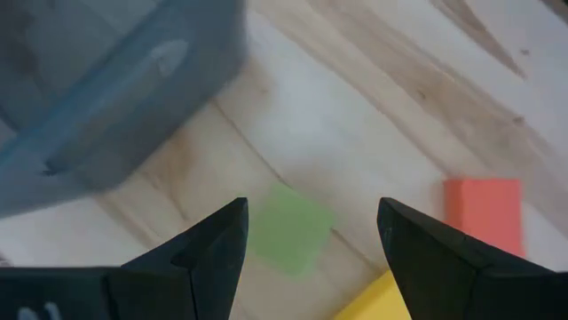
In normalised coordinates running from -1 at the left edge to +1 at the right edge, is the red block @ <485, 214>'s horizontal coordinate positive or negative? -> positive
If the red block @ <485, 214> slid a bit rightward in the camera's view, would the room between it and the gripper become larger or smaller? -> larger
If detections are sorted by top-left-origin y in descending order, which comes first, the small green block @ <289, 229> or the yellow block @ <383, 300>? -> the yellow block
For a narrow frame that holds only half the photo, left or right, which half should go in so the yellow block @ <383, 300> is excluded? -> left
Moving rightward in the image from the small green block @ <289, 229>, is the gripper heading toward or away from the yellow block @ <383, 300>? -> toward
